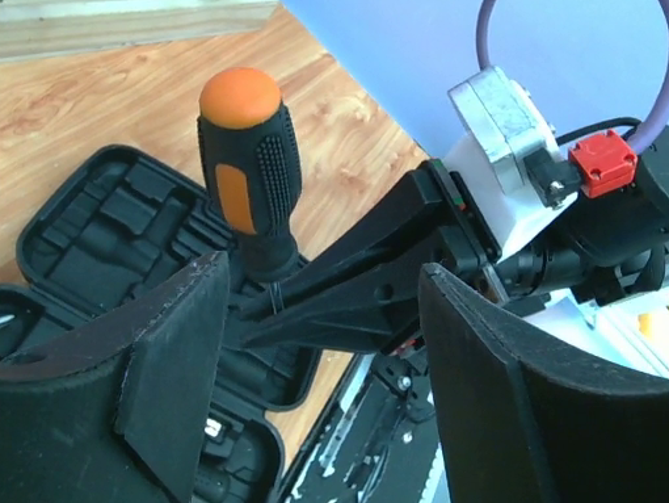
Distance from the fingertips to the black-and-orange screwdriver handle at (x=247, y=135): 4.3 cm.
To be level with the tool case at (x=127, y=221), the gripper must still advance 17.2 cm.
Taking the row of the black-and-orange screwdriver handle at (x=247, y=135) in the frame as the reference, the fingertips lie below it.
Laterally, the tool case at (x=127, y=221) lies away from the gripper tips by 16.4 cm to the left.
